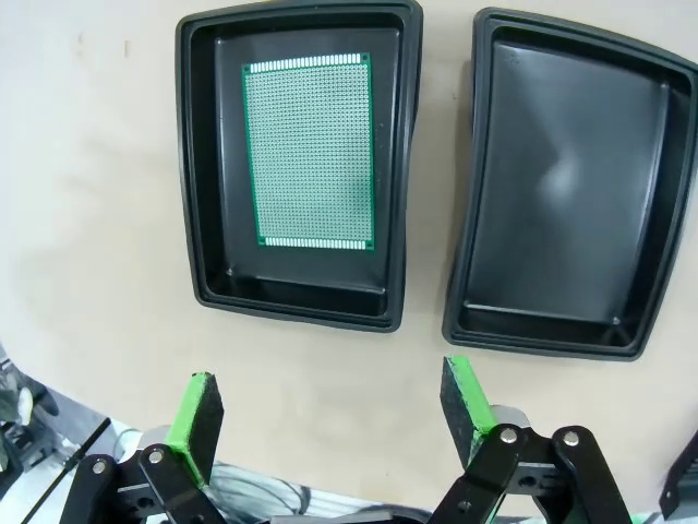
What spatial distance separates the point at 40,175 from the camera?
28.6 cm

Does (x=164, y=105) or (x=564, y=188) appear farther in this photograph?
(x=164, y=105)

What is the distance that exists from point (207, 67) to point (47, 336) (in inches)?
15.43

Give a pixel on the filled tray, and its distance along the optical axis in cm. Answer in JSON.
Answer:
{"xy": [207, 165], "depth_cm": 23.4}

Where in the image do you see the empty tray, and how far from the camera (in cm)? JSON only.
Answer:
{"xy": [566, 185], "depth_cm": 20.5}

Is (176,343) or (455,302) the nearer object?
(455,302)

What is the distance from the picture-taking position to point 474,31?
0.161 meters

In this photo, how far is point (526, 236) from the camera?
0.732 ft

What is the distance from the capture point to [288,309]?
252 millimetres

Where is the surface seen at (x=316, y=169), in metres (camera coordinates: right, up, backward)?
(-0.021, 0.062, -0.236)

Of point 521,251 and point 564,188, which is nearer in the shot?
point 564,188

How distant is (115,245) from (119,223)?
2.3 centimetres

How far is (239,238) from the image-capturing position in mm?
265

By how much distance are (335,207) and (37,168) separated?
299 millimetres

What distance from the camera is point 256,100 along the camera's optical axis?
0.224 meters

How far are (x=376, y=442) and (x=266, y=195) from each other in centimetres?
22.4

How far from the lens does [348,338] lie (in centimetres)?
28.2

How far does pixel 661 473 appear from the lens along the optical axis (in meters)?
0.277

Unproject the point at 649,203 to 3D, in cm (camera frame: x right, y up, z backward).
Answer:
(18.6, 4.2, -19.3)
